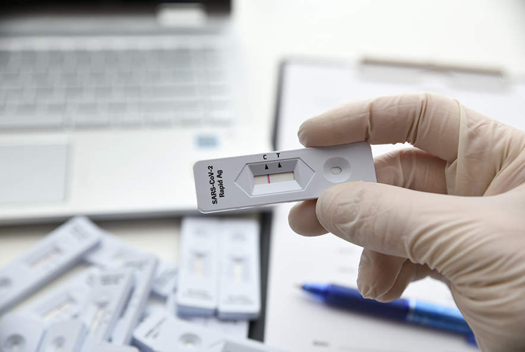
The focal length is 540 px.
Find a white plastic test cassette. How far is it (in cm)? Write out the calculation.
Pixel: (278, 176)
Edge pixels: (196, 190), (373, 161)
Size in the image = sqrt((373 - 196)^2 + (190 - 161)^2) = 179 px
Actual size ≈ 6.9 cm
Depth = focal length * actual size / size in the image = 540 * 6.9 / 179 = 20.8 cm
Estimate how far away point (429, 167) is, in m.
0.233
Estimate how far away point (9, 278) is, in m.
0.252
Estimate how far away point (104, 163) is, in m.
0.291
